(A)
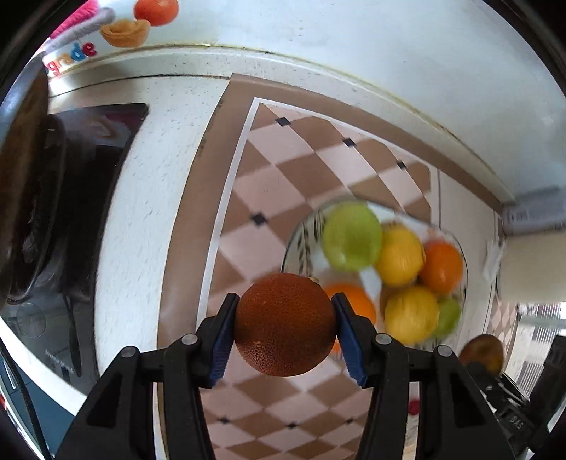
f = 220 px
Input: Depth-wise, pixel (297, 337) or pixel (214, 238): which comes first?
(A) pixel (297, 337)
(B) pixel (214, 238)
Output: A
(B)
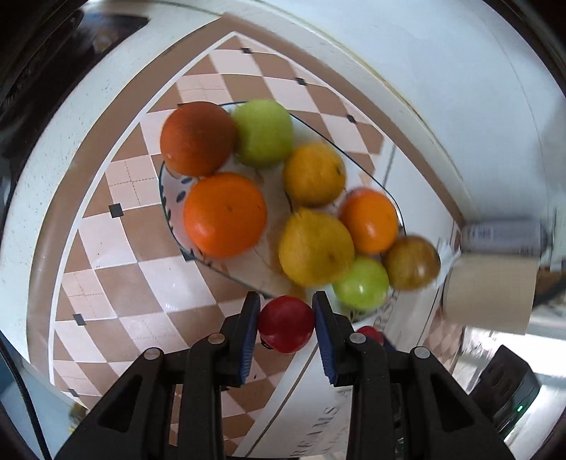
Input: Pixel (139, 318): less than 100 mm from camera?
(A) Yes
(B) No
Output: B
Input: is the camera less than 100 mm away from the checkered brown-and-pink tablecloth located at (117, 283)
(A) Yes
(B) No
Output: B
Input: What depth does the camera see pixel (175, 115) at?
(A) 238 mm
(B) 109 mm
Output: B
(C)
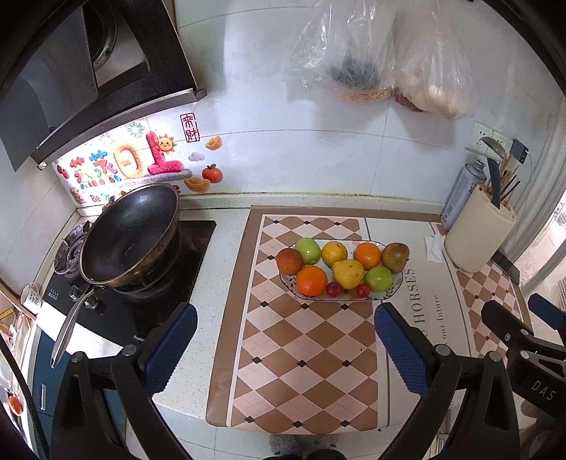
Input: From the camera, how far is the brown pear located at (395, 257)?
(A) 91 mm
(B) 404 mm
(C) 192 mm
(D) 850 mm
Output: B
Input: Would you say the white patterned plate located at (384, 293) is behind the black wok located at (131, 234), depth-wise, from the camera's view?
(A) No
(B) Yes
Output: A
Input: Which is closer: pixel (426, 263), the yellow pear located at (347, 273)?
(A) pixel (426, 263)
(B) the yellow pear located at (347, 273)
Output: B
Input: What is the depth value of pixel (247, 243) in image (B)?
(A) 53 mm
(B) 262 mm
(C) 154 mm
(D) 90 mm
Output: C
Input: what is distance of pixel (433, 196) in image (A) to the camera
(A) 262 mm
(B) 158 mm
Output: A
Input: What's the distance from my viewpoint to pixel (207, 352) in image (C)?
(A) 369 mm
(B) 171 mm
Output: A
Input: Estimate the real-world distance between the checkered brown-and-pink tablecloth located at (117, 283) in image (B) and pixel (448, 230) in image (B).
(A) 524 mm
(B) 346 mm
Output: A
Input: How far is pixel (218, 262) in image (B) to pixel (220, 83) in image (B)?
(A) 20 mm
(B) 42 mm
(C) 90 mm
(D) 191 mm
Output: D
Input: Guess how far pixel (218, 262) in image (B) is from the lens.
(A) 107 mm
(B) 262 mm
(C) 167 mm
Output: C
